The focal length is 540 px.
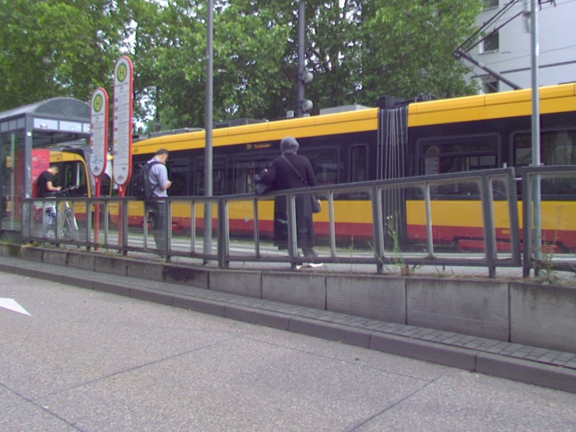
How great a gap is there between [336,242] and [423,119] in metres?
6.45

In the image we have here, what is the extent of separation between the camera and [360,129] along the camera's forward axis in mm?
12700

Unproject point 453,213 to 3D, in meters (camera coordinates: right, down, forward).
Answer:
(3.41, -0.06, 11.13)

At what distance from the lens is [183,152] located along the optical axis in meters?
17.3

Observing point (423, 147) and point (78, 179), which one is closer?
point (423, 147)

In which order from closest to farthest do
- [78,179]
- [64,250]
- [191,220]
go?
[191,220] < [64,250] < [78,179]

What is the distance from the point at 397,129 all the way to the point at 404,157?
2.13 feet

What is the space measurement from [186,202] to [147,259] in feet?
4.85

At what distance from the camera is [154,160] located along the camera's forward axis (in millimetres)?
8443

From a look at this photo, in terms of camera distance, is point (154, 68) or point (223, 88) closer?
point (223, 88)

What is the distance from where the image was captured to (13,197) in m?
12.3

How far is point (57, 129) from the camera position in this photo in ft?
39.7

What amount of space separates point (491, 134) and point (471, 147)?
285 cm

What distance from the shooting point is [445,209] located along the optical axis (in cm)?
1116

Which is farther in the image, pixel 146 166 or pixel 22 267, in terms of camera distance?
pixel 22 267

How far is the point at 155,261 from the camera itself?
8.55m

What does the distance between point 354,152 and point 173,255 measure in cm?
624

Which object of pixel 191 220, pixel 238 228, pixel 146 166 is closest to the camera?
pixel 191 220

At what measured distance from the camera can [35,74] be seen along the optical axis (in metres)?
33.8

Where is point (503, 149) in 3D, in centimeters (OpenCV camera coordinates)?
(419, -126, 1044)

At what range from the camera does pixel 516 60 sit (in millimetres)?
32646

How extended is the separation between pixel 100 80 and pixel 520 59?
90.0 ft

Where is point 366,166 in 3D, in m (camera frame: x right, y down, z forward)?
(1.82, -1.12, 12.57)
